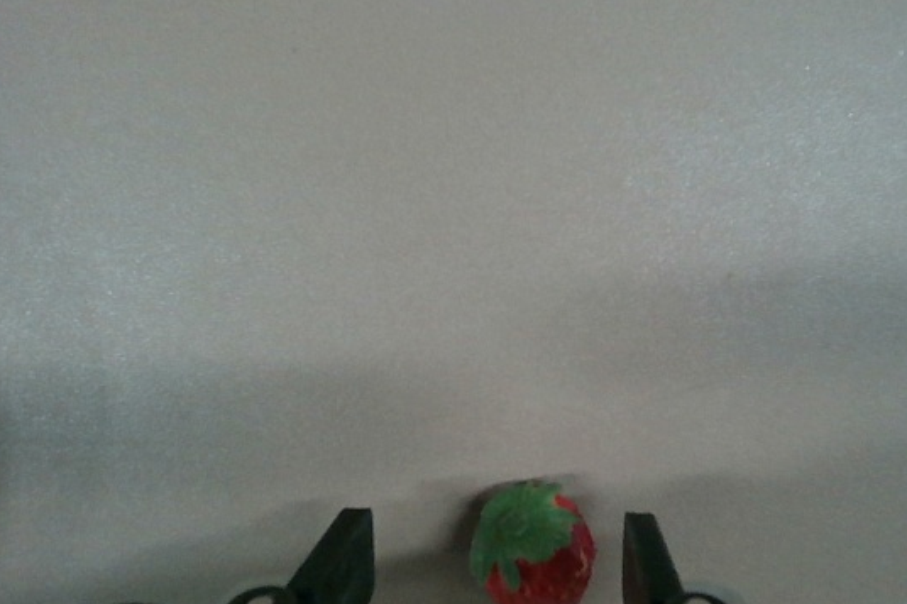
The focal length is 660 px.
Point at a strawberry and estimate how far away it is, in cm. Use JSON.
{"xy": [535, 552], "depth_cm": 15.0}
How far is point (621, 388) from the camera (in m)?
0.18
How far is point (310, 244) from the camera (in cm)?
17.3
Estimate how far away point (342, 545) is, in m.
0.14
